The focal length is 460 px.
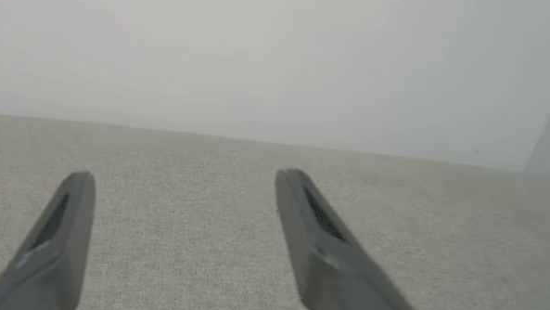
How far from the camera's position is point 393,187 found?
1.638ft

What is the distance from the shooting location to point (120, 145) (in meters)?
0.469

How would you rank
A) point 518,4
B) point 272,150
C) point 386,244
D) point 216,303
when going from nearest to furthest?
point 216,303
point 386,244
point 272,150
point 518,4

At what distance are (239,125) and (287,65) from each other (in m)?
0.121

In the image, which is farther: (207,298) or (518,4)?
(518,4)

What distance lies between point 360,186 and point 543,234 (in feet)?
0.551

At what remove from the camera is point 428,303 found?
0.350 m

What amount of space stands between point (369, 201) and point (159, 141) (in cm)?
22.4

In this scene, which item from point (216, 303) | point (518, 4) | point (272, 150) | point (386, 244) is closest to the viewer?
point (216, 303)

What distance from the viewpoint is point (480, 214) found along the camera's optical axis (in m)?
0.486

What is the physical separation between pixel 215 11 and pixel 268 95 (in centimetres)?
15.9

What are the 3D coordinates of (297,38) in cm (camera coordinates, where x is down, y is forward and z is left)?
(-17.5, 69.3, -3.5)

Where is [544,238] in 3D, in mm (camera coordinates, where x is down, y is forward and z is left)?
(74, 473, -244)

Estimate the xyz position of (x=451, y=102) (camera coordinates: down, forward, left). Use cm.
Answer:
(-8.9, 81.4, -28.7)

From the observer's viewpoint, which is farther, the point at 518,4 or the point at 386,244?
the point at 518,4

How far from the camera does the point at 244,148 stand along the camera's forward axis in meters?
0.519

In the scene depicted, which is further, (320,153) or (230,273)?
(320,153)

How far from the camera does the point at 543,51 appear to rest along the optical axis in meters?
0.810

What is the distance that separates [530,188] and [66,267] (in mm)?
601

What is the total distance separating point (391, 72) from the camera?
29.94 inches

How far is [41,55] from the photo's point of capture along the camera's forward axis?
0.607 meters

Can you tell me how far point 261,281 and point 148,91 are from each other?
43.1 cm

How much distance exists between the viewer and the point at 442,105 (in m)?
0.814
